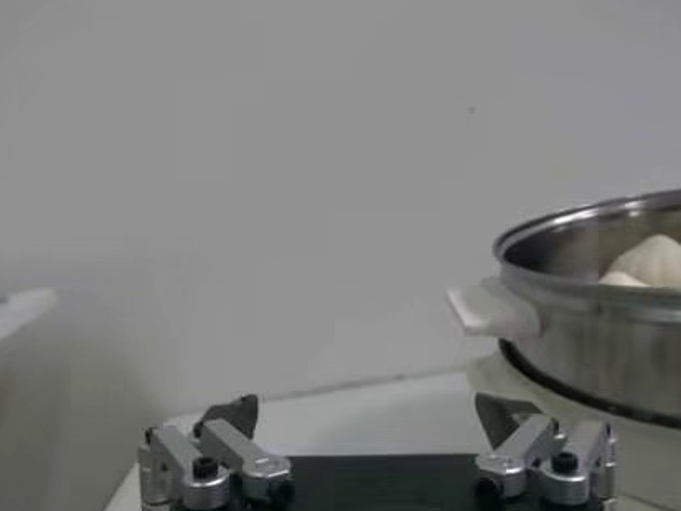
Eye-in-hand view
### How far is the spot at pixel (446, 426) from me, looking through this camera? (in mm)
577 mm

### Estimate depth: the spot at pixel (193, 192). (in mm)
663 mm

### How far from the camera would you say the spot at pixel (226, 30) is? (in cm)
62.7 cm

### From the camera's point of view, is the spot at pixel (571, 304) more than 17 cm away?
yes

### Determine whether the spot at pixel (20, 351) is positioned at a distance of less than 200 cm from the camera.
yes

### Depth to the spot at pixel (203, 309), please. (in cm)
69.1 cm

